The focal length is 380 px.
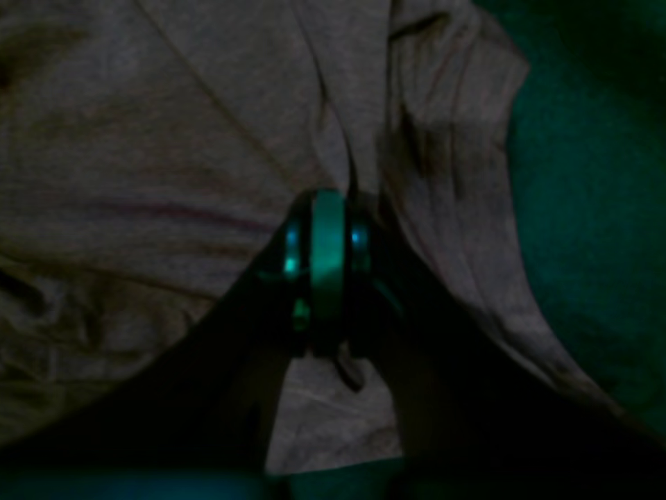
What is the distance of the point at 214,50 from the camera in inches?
4.57

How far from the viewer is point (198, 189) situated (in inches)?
5.38

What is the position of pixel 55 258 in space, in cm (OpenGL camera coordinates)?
(-11.2, -0.4, -15.4)

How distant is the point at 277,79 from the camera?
0.116 metres

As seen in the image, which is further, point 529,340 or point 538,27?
point 529,340

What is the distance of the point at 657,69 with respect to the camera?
10.6cm

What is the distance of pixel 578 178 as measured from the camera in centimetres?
12.1

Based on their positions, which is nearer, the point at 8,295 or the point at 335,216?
the point at 335,216

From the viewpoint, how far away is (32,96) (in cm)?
13.0

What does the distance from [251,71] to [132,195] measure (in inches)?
2.53

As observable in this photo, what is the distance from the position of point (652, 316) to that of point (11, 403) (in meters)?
0.288

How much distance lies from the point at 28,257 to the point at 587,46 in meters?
0.211

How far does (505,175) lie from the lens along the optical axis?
0.406ft

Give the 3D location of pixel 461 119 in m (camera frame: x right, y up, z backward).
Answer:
(0.040, 0.041, -0.118)

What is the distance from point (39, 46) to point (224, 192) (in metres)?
0.074

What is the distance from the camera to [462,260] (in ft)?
0.448

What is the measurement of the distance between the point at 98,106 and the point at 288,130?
0.066 metres

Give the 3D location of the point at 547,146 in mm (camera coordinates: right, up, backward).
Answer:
(67, 33, -119)

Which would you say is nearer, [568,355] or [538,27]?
[538,27]

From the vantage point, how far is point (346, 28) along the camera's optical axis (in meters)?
0.111

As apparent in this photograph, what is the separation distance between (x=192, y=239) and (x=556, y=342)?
144 millimetres
